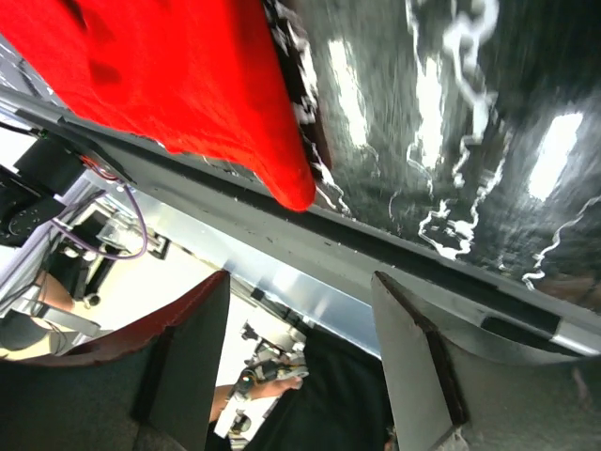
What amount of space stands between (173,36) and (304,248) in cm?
19.8

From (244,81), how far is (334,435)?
1.086 metres

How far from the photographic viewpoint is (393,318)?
0.113 metres

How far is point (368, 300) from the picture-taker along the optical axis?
0.327m

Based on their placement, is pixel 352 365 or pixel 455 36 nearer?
pixel 455 36

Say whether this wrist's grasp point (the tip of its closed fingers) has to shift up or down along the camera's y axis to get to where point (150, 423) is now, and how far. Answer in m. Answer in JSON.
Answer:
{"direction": "down", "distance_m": 0.018}

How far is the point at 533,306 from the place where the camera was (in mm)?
182

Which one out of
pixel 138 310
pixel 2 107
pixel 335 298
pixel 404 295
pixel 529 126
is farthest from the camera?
pixel 138 310

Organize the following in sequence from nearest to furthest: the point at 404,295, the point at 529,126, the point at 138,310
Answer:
the point at 529,126 < the point at 404,295 < the point at 138,310

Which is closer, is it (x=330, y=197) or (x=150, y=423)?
(x=150, y=423)

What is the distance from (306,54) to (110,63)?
0.326 ft

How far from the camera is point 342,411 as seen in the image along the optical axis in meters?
1.028

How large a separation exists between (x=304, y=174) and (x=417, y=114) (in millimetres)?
64

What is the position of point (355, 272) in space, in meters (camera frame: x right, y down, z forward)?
(0.039, 0.032, 0.277)

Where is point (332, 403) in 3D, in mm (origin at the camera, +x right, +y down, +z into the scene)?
(81, 491, 1033)

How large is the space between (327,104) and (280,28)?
30 millimetres

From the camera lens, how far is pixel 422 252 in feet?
0.654

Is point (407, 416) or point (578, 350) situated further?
point (578, 350)

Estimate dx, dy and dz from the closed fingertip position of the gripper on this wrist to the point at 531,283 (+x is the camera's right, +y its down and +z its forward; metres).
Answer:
(0.100, 0.004, 0.007)

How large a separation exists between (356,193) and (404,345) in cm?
8.7

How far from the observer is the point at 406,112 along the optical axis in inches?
4.33

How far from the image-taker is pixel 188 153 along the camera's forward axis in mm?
265

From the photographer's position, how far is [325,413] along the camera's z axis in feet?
3.355

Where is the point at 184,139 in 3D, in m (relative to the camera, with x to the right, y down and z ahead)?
(-0.064, -0.048, 0.195)

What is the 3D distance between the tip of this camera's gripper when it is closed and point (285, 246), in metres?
0.180

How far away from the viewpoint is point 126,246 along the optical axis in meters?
1.382

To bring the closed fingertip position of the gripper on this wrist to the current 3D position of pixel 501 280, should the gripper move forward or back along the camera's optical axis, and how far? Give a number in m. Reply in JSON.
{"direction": "forward", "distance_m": 0.026}
